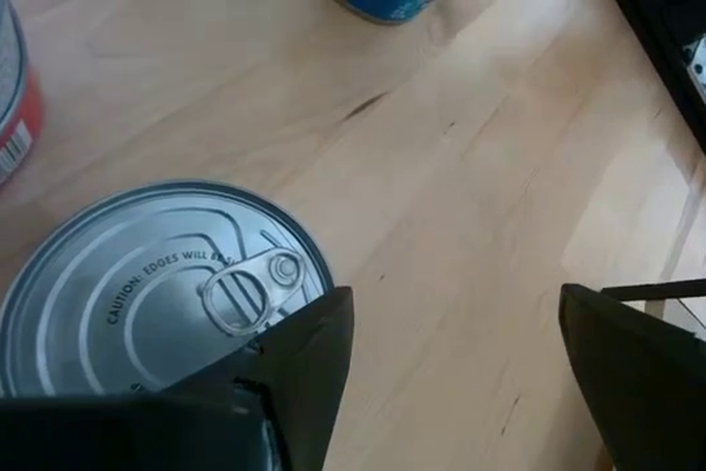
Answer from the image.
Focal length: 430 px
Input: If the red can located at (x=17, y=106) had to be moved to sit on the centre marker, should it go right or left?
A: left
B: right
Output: B
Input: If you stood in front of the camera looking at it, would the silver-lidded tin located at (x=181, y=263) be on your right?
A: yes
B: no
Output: A
